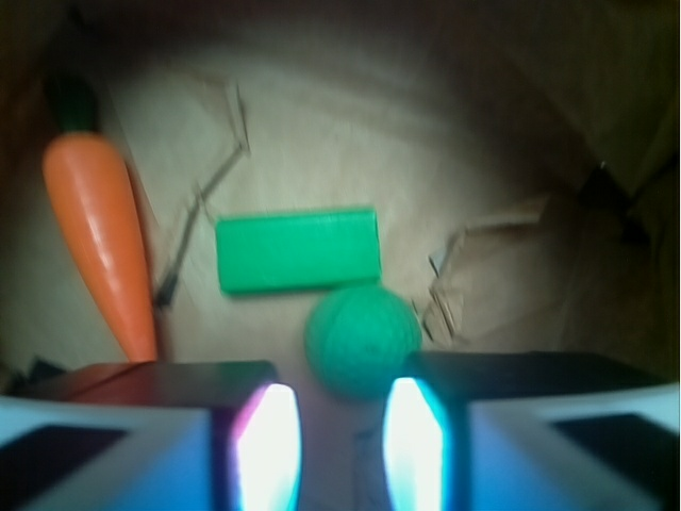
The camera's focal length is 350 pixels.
what depth is the surface at (215, 272) at
I need it in millimeters. Answer: 144 mm
Work out how far the green block is from the camera's viewpoint. I need it in millimeters. If it isn't there, say 'n/a'. Answer: 132 mm
Guess how far the surface at (260, 244) is from the lens. I need it in millimeters. Answer: 132 mm
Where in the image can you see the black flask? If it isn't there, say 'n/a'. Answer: n/a
